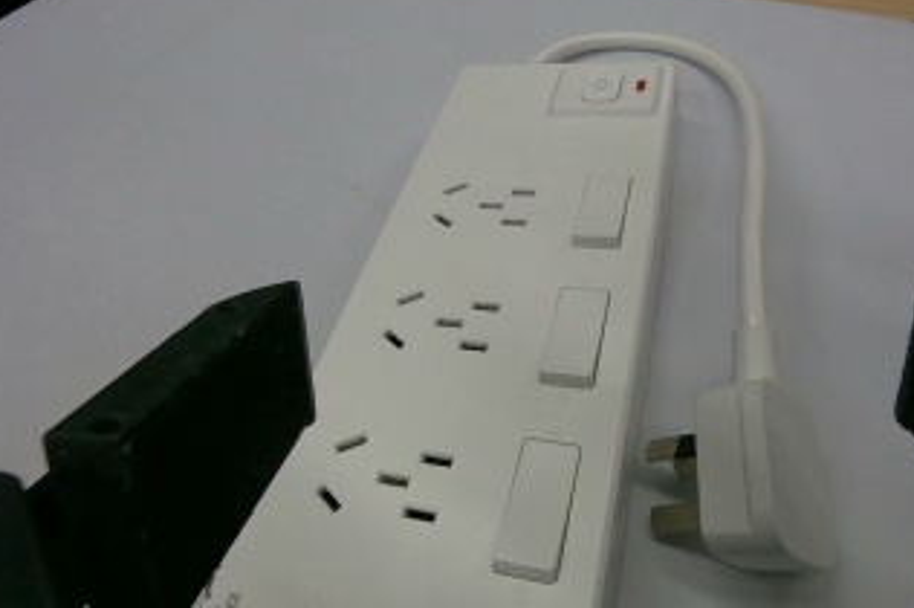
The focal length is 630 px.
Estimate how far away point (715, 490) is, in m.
0.13
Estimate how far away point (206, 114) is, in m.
0.31
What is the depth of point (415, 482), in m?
0.14
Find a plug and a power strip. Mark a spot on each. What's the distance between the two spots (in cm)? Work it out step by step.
Plug: at (747, 456), depth ≈ 12.5 cm
Power strip: at (446, 499), depth ≈ 14.1 cm
Offset in the image plane ≈ 6.4 cm
Depth offset = 14.1 - 12.5 = 1.6 cm
Straight-line distance = √(offset in the image plane² + depth offset²) = √(6.4² + 1.6²) = 6.6 cm
